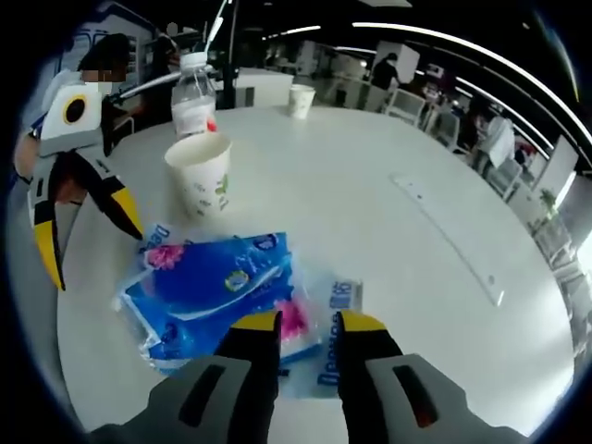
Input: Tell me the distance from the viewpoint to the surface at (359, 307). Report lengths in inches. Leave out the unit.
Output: 5.6
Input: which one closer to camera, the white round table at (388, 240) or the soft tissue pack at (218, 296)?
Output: soft tissue pack
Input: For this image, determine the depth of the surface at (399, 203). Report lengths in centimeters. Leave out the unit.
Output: 27.8
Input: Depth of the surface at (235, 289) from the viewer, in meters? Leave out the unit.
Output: 0.127
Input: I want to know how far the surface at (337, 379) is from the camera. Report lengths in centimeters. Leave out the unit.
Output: 10.1
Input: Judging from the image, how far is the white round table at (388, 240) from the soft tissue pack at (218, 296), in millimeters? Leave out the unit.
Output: 193
